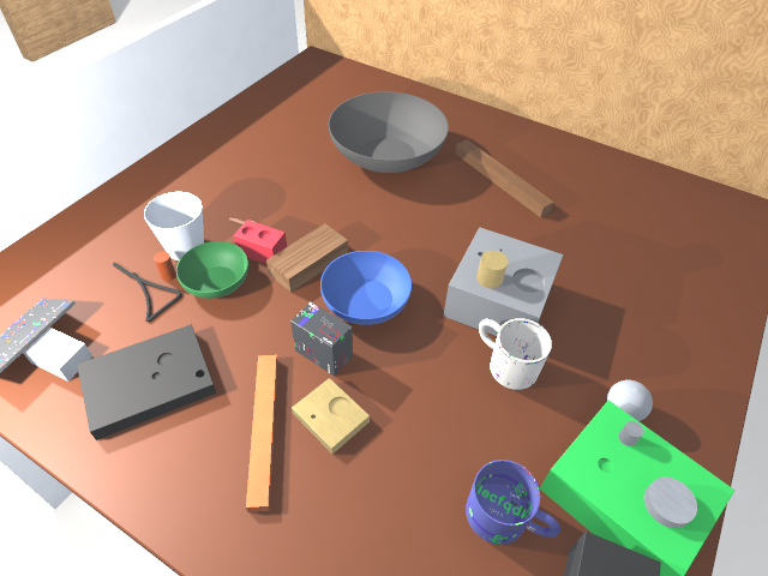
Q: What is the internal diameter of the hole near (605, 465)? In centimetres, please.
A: 2
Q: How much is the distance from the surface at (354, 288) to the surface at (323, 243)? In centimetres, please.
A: 10
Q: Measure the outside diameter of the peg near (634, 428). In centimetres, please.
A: 2
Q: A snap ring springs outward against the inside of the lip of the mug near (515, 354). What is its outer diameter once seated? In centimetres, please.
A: 7
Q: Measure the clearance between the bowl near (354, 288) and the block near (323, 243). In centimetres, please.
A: 3
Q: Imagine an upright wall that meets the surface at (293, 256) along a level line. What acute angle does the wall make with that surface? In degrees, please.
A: 90
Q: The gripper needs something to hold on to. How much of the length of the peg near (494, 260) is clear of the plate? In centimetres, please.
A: 4
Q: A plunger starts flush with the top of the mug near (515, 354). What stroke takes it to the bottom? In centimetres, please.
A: 7
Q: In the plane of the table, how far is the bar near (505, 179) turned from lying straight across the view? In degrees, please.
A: 53
